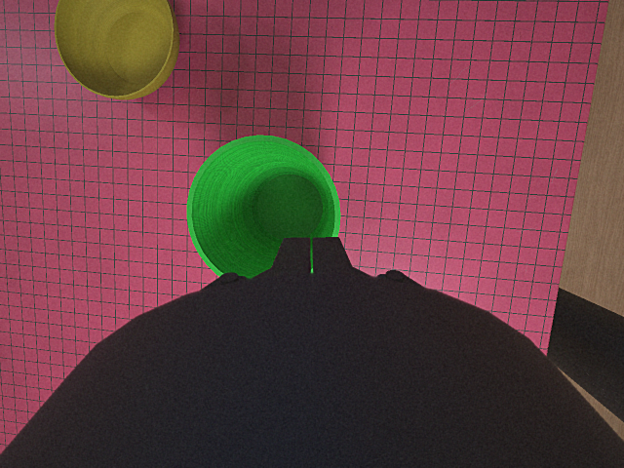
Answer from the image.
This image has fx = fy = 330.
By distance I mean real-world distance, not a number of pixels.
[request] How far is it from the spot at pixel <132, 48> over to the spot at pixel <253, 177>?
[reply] about 151 millimeters
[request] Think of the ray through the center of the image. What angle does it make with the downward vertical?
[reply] about 10°
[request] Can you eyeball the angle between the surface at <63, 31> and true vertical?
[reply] about 8°
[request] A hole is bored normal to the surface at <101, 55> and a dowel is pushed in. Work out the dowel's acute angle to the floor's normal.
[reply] about 34°
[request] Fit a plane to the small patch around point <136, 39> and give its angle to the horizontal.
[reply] about 0°
